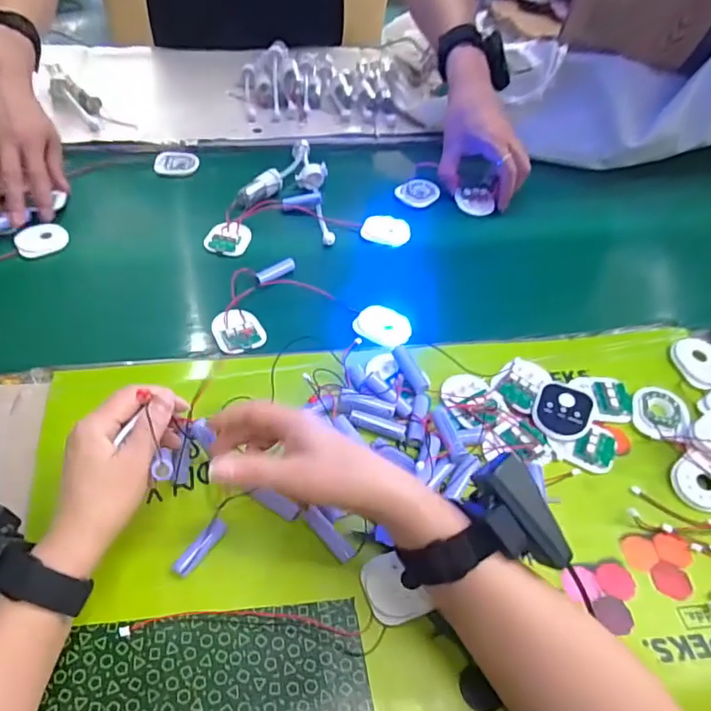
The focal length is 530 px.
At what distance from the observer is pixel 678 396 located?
537mm

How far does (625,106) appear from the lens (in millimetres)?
836

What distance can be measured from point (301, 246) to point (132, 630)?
60.7 centimetres

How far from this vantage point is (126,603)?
13.74 inches

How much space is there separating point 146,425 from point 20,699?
179 millimetres

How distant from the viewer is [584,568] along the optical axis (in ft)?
1.370

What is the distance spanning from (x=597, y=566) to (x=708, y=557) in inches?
3.48

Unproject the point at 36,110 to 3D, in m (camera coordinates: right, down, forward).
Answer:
(-0.406, -0.304, 0.665)

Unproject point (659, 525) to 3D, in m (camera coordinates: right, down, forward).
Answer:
(0.239, 0.140, 0.446)

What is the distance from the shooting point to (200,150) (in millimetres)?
797

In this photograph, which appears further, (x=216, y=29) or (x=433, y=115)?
(x=216, y=29)

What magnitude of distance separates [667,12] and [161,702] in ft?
3.239

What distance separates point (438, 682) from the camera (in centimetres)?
34.8

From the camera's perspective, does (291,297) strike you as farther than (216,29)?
No

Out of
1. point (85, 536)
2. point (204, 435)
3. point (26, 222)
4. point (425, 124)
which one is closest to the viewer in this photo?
point (85, 536)

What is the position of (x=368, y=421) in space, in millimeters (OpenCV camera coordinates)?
(8, 61, 467)

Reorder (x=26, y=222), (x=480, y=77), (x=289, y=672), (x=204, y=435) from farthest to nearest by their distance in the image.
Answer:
(x=480, y=77) > (x=26, y=222) > (x=204, y=435) > (x=289, y=672)

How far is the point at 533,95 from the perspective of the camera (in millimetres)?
818

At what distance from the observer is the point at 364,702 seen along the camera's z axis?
1.080 feet

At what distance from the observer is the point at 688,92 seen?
2.794ft

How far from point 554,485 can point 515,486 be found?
17.1 cm

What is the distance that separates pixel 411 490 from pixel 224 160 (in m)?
0.654

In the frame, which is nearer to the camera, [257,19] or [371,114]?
[371,114]
